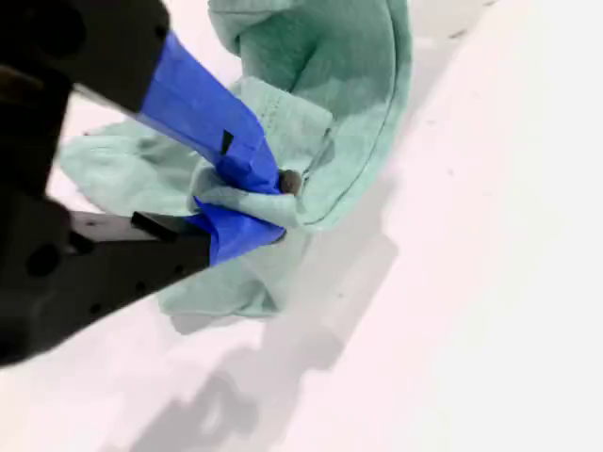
- Which is further into the scene, pixel (580,26) or pixel (537,354)?
- pixel (580,26)
- Which is further into the scene, pixel (498,88) or pixel (387,359)?
- pixel (498,88)
- Find the distance between pixel (471,234) and the camera.
- 15.1 cm
- Can you tell how far pixel (366,403) is from the camera?
- 14.3 cm
- Camera-to-pixel (328,394) range?
- 15.0 cm
- Calculate the distance from pixel (366,403) to pixel (498,88).
- 15.0 cm
- Based on this photo, what's the distance between pixel (471,234) and pixel (328,394)?
- 8.7 cm
